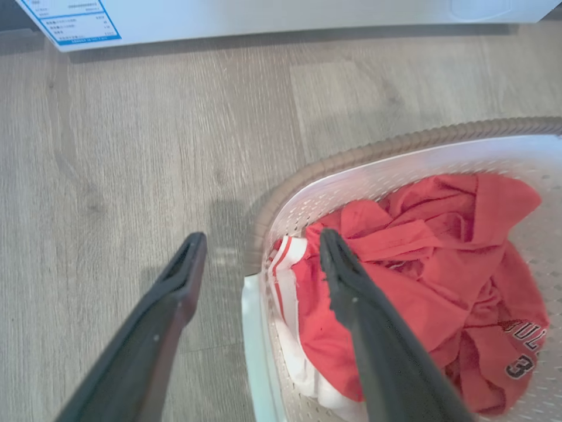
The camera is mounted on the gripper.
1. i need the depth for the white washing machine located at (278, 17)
It's 29.8 centimetres away.
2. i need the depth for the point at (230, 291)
It's 30.2 centimetres away.
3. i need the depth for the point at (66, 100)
It's 31.7 centimetres away.
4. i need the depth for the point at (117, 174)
It's 31.1 centimetres away.
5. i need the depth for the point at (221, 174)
It's 32.2 centimetres away.
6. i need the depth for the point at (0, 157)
It's 30.1 centimetres away.
